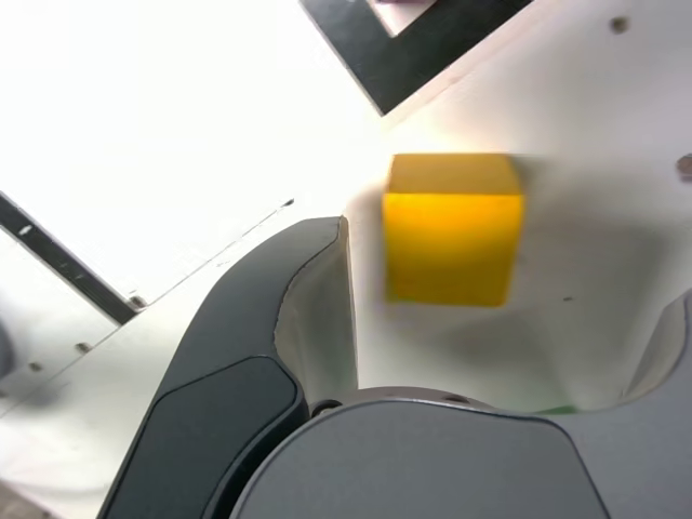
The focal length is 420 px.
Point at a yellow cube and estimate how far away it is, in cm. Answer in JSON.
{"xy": [453, 229], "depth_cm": 12.7}
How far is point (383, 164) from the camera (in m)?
0.162
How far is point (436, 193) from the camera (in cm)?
12.5
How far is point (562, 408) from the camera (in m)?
0.208
